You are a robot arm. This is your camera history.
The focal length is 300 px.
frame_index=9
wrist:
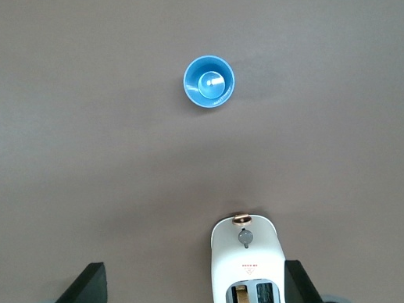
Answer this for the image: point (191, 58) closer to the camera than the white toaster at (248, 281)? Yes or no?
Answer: no
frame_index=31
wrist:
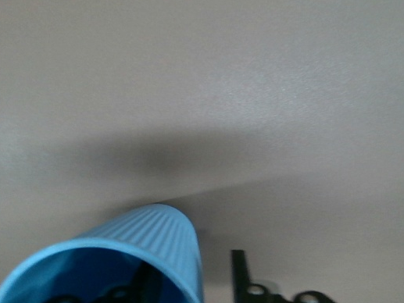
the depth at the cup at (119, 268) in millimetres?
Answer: 214 millimetres
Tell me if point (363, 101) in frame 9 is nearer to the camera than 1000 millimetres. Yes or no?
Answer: yes
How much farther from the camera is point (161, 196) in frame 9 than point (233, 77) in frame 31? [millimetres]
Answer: 438 millimetres
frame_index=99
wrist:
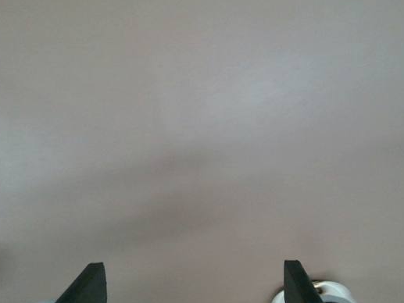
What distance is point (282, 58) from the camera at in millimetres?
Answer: 492 millimetres
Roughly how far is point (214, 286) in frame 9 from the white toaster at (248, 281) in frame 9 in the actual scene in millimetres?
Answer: 63 millimetres
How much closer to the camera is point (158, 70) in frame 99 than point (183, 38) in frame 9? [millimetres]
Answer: 80 millimetres
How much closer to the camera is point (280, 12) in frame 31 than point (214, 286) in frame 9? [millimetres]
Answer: 316 millimetres
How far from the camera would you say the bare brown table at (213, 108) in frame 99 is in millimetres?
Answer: 506 millimetres
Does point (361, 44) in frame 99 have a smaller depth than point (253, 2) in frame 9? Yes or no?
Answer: yes
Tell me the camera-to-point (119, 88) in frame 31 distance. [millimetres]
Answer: 210 millimetres
